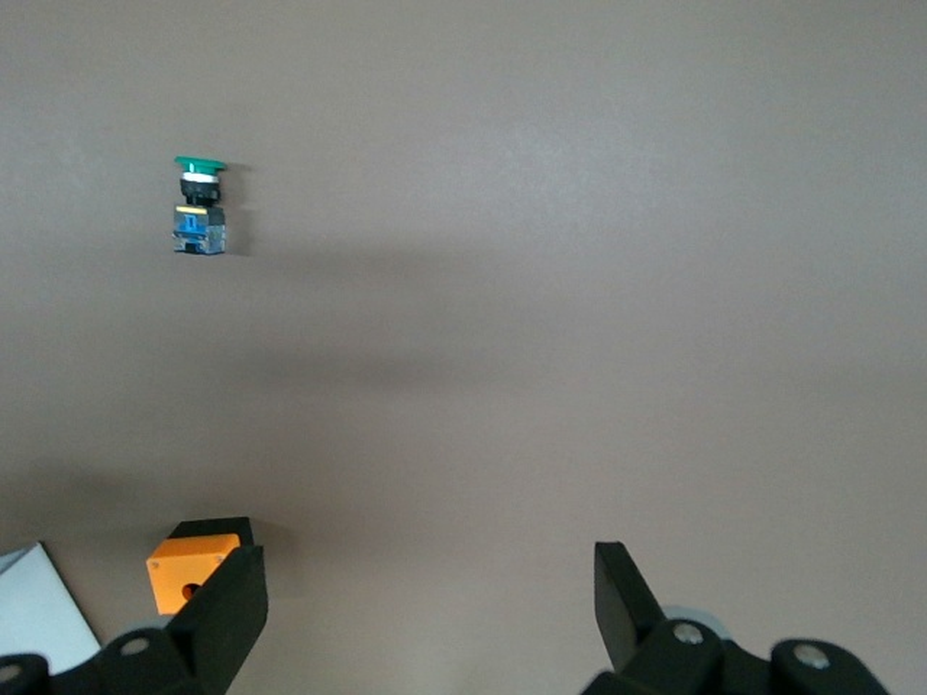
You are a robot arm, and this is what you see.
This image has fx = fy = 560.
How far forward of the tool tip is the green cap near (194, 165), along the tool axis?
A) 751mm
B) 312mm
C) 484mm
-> B) 312mm
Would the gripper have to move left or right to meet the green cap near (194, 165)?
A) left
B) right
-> A) left
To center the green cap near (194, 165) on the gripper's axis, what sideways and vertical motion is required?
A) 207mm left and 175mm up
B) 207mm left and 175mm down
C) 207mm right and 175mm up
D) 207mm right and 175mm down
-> A) 207mm left and 175mm up
